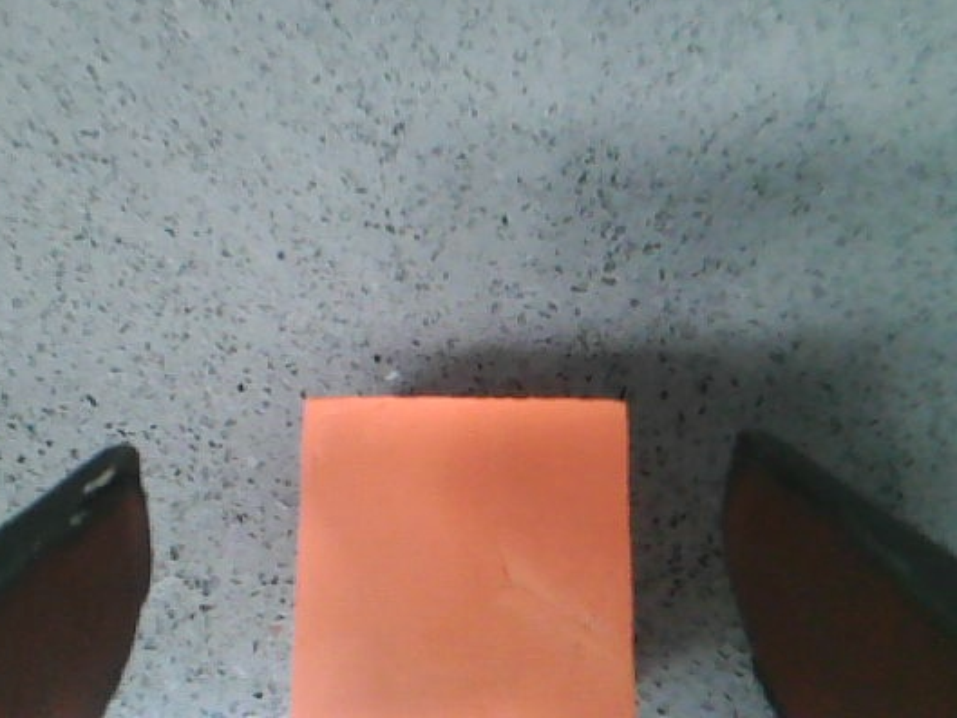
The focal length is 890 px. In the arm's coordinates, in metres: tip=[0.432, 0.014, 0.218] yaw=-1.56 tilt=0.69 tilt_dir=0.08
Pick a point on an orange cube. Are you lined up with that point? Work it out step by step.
Orange cube: at (465, 557)
Where the gripper would land if lowered straight down: (471, 522)
Offset right in the image ≈ -0.001 m
Offset up in the image ≈ -0.006 m
Image right, in the arm's axes = (cos(yaw), sin(yaw)) = (cos(-1.56), sin(-1.56)) = (0.011, -1.000)
Image up, in the arm's axes = (-sin(yaw), cos(yaw)) = (1.000, 0.011)
Move = offset right × image right + offset up × image up = -0.001 × (0.011, -1.000) + (-0.006) × (1.000, 0.011) = (-0.006, 0.001) m
New position = tip + move = (0.432, 0.014) + (-0.006, 0.001) = (0.426, 0.015) m
Length of the move = √((-0.006)² + 0.001²) = 0.006 m
Lined up (within 0.02 m)? 0.006 < 0.02, so yes
